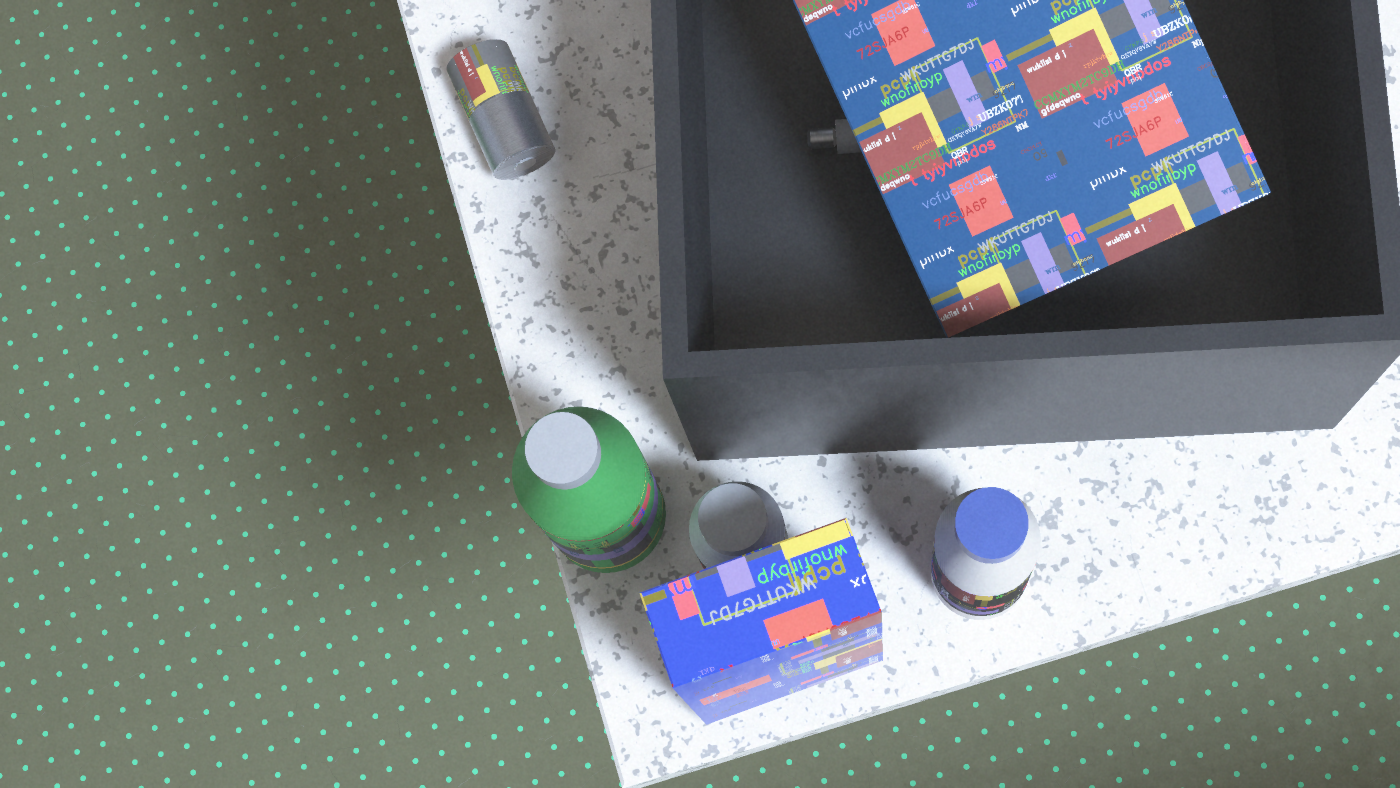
The estimated depth of the box at pixel (767, 622) from the camera is 0.903 m.
The distance between the lens and the bottle at pixel (734, 522) is 0.994 m.
In this image, the depth of the battery at pixel (500, 109) is roughly 1.109 m.
The camera is separated from the point at (811, 515) by 1.086 m.
Of the point at (1387, 0) and the point at (1161, 81), the one in front from the camera's view is the point at (1161, 81).
From where the picture was taken, the point at (355, 73) is about 1.935 m away.
Straight-line distance, the battery at pixel (500, 109) to the bottle at pixel (734, 522): 0.251 m.
